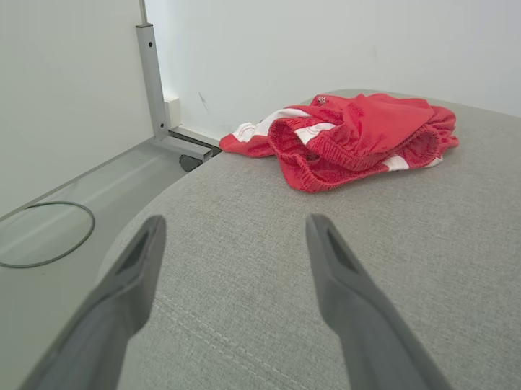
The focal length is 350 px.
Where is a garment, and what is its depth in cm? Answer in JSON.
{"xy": [341, 138], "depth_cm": 28.4}
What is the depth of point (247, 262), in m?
0.264
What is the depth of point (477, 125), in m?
0.402
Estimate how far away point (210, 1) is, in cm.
82.6
